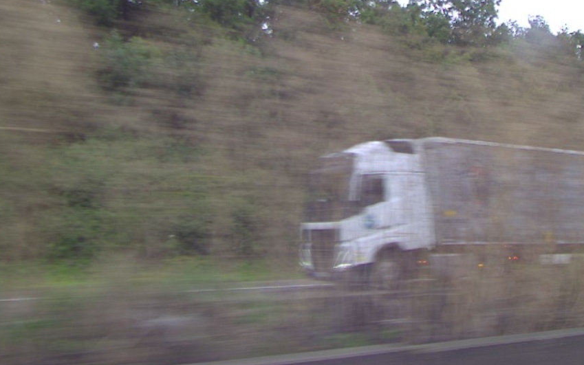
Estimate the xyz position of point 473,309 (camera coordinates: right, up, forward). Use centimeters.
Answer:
(115, -77, 422)

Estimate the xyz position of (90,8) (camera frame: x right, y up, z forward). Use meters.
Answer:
(-0.86, 0.72, 2.98)

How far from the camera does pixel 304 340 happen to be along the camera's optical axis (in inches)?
153

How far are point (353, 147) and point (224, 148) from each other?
80 cm

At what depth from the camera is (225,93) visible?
348 centimetres

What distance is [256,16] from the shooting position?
411 cm

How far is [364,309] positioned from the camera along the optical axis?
446cm

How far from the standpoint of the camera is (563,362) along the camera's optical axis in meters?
3.94

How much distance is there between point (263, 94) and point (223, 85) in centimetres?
33

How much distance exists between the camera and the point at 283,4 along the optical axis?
405cm

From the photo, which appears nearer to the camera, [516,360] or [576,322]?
[516,360]

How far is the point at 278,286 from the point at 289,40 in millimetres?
1512

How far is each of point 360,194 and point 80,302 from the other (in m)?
1.84

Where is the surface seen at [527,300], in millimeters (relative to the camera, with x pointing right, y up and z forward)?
(1516, -726, 4274)

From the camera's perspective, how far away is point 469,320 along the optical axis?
428 cm

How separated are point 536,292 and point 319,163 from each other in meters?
1.69

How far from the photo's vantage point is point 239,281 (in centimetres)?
377

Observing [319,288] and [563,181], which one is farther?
[563,181]

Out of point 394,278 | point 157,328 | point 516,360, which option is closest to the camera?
point 157,328

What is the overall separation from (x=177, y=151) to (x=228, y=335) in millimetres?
990

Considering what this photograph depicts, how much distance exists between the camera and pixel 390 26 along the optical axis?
469cm

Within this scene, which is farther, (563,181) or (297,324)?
(563,181)

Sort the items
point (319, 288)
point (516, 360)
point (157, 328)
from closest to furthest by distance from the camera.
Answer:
point (157, 328) < point (516, 360) < point (319, 288)
